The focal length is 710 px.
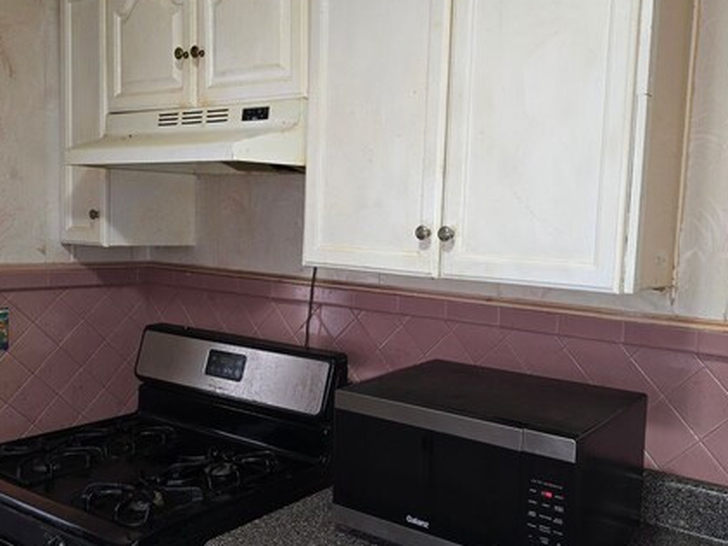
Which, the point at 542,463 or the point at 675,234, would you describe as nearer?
the point at 542,463

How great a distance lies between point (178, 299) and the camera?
2264 mm

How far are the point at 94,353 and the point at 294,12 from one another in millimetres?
1264

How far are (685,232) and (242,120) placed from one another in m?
0.96

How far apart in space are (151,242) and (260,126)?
2.33 ft

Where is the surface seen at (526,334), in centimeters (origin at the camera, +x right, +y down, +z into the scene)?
(35, 13, 152)

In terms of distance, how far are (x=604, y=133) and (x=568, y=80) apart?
0.37ft

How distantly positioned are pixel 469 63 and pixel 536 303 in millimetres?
532

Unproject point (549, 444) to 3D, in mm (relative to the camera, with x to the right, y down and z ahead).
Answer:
(285, 264, 1072)

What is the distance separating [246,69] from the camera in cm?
161

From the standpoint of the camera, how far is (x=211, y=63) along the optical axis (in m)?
1.67

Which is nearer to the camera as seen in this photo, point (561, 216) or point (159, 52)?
point (561, 216)

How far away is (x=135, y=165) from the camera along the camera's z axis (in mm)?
1709

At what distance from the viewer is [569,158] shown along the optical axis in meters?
1.17

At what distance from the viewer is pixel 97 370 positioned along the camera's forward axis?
2.26 meters

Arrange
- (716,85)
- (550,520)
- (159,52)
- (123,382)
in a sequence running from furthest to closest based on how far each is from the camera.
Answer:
(123,382) > (159,52) > (716,85) > (550,520)

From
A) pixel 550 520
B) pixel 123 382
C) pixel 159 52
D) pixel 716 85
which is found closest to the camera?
pixel 550 520

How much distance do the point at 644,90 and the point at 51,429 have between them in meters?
1.87

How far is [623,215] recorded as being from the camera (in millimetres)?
1120

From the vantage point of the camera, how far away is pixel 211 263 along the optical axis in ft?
7.10

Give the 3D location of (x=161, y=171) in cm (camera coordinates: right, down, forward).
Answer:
(-56, -28, 205)

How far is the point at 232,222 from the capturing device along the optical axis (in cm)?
210
